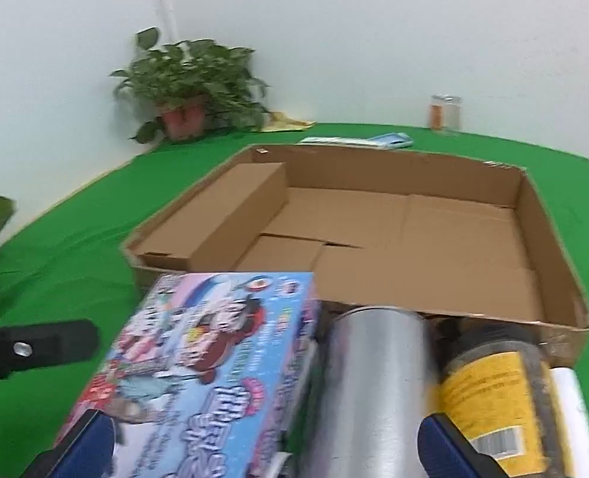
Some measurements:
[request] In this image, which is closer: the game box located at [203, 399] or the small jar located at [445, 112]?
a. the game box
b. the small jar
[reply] a
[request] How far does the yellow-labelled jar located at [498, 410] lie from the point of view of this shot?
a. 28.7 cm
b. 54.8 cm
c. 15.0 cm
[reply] c
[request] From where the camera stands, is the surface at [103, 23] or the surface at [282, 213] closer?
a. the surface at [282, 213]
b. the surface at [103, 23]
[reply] a
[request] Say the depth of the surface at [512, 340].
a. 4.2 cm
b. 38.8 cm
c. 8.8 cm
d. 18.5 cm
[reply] d
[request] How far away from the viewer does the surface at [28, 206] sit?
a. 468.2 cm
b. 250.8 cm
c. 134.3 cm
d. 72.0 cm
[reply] d
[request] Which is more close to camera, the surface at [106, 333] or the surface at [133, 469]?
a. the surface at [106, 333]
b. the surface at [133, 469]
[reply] b
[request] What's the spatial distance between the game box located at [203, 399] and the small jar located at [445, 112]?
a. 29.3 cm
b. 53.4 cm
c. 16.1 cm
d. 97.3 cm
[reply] d
